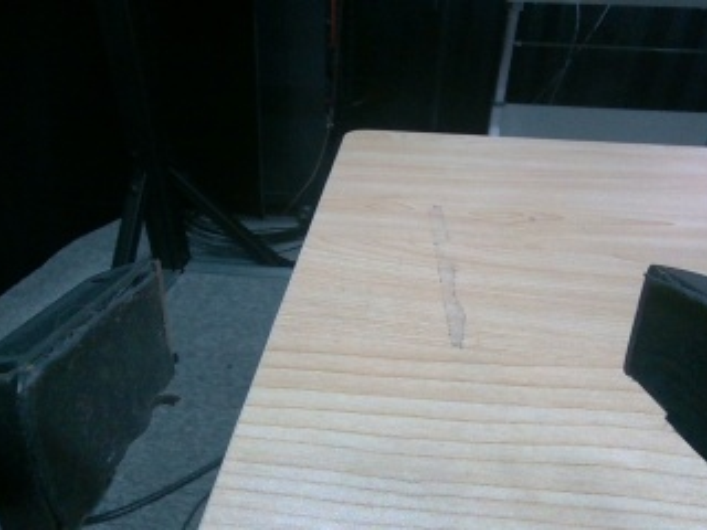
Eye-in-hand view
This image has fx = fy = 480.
Judge whether the point at [341, 345] lies more than 0.11 m away from the camera.
Options: No | Yes
Yes

Judge whether the point at [363, 444] lies more than 0.3 m away from the camera.
Options: No | Yes
No

Judge whether the point at [261, 160] lies more than 4 m away from the camera.
Options: Yes | No
No

Judge whether the point at [372, 213] lies more than 0.2 m away from the camera.
Options: No | Yes
Yes

Judge whether the point at [540, 263] lies more than 0.2 m away from the camera.
Options: No | Yes
Yes

